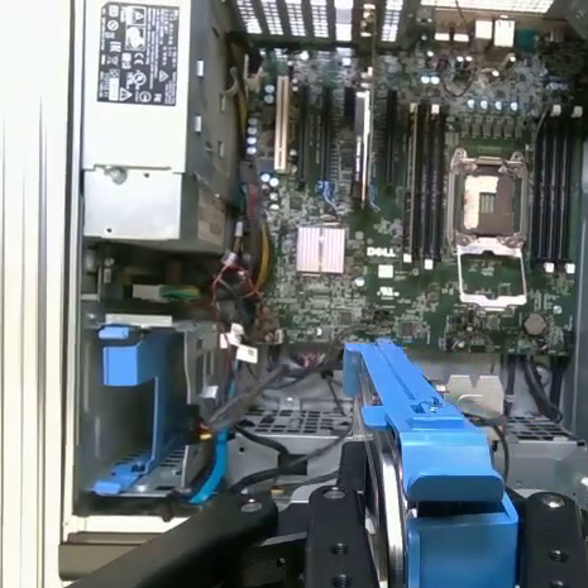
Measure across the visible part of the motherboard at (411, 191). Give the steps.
Real size ≈ 28.7 cm
Opposite edges: (406, 346), (416, 44)
Apparent size = √((416 - 406)² + (346 - 44)²) = 302 px
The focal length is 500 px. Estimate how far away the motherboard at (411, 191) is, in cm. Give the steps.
Depth = focal length · real size / apparent size = 500 · 28.7 / 302 = 47.5 cm
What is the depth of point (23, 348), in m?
0.484
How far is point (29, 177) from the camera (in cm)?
47.9
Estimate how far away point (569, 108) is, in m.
0.469
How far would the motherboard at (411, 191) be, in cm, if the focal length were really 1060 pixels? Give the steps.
Depth = focal length · real size / apparent size = 1060 · 28.7 / 302 = 100.7 cm
